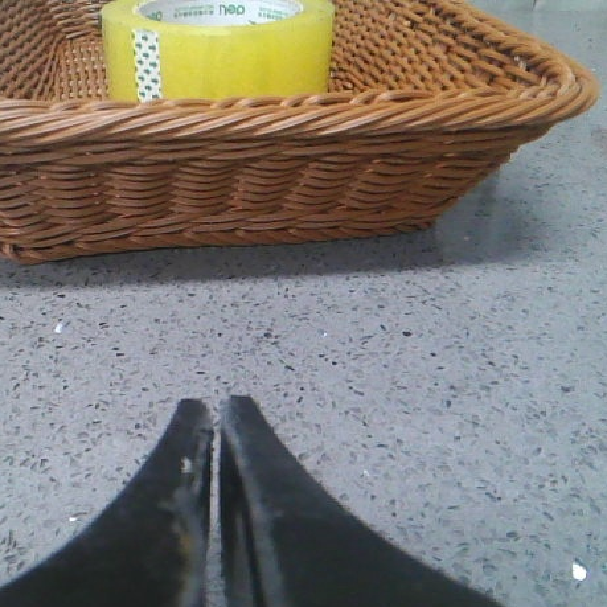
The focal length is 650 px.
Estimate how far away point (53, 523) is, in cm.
15.4
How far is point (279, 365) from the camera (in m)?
0.20
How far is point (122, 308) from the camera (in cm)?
22.3
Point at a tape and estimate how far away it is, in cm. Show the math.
Location: (171, 49)
Opposite edges: (105, 50), (329, 50)
Size in pixels = 329 - 105 = 224 px
Physical size ≈ 10.3 cm
Distance = focal length · physical size / size in pixels = 650 · 10.3 / 224 = 29.9 cm
